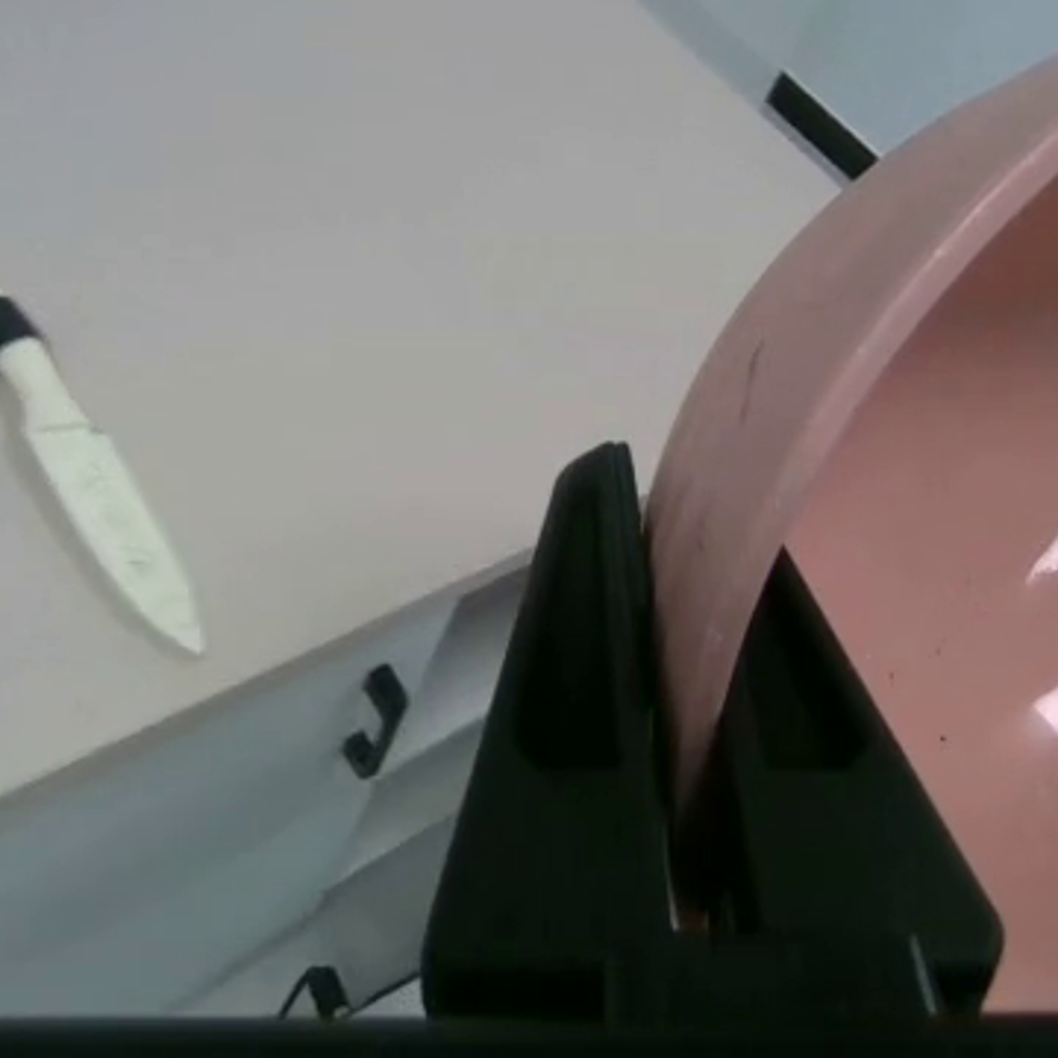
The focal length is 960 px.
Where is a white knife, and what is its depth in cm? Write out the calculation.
Pixel: (74, 456)
Edges: (41, 473), (107, 435)
Apparent size = sqrt((107 - 41)^2 + (473 - 435)^2) = 76 px
Actual size ≈ 2.8 cm
Distance from the camera = focal length * actual size / apparent size = 960 * 2.8 / 76 = 35.4 cm
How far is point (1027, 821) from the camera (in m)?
0.157
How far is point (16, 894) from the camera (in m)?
0.401
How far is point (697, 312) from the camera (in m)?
0.574
